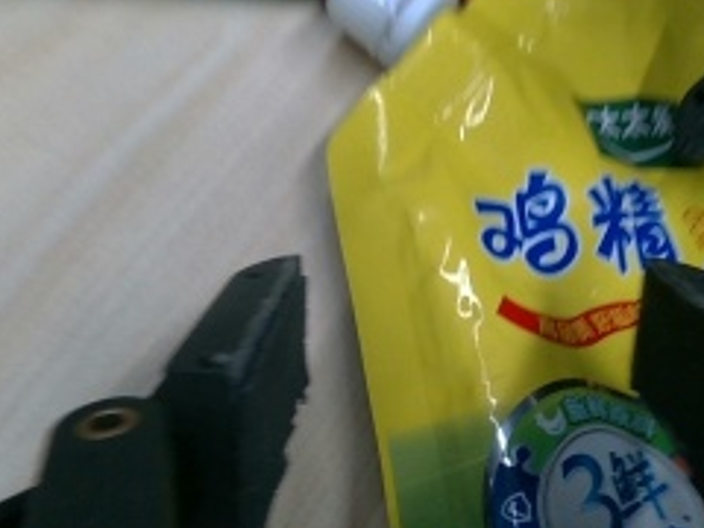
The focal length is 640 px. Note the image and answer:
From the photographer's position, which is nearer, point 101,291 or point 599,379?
point 599,379

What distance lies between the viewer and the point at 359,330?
0.112 meters

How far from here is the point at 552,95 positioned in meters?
0.131

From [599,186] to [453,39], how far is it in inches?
1.64

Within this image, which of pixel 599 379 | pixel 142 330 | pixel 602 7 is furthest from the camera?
pixel 602 7

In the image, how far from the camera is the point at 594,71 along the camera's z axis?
0.450 feet

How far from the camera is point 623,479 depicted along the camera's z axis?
89 mm

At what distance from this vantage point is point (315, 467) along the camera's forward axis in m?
0.112

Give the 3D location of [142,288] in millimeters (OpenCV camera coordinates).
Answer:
(-38, 5, 121)

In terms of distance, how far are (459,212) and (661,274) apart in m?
0.040

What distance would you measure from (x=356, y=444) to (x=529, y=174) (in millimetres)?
60

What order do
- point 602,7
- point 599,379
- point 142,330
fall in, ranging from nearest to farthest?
1. point 599,379
2. point 142,330
3. point 602,7

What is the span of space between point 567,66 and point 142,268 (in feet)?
0.323

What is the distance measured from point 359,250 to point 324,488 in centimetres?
4.2

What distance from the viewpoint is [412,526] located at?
10.1cm

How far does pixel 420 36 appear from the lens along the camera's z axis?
0.127 m

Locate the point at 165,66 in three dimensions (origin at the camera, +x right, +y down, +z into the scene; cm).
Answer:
(-4.0, -4.3, 14.1)

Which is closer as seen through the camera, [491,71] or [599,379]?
[599,379]

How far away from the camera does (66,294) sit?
4.70 inches

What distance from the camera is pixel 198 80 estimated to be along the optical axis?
140 mm

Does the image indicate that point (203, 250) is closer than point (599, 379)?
No

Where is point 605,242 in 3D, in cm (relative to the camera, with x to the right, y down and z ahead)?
(4.8, -0.4, 11.6)
